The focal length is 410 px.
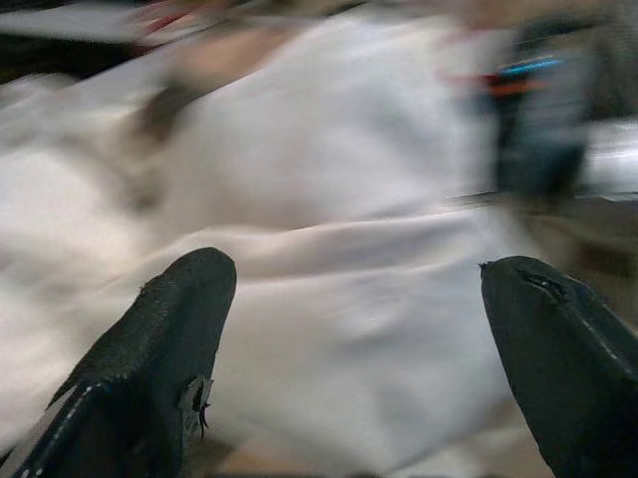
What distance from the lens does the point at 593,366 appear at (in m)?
0.064

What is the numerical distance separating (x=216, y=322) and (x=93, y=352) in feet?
0.099

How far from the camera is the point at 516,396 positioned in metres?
0.082

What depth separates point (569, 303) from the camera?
0.072 meters

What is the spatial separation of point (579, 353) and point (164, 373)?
67 millimetres

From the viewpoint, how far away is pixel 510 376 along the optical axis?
85mm

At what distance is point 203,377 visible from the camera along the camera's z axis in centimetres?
8.1

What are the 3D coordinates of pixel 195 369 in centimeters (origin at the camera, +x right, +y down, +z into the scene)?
(-2.4, 2.5, 7.7)

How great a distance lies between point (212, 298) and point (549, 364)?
0.218ft

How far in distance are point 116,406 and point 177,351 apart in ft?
0.044

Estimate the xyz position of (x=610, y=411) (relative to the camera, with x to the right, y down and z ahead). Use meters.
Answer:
(0.043, 0.026, 0.061)

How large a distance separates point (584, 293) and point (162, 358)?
7.4 centimetres

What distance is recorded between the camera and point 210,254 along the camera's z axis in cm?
9.7

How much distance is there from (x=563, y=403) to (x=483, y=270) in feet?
0.121

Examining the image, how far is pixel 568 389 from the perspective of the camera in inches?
2.71

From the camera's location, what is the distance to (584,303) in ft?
0.235

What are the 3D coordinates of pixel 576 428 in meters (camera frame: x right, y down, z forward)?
(0.042, 0.032, 0.067)

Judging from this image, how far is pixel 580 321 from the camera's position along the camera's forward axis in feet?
0.224
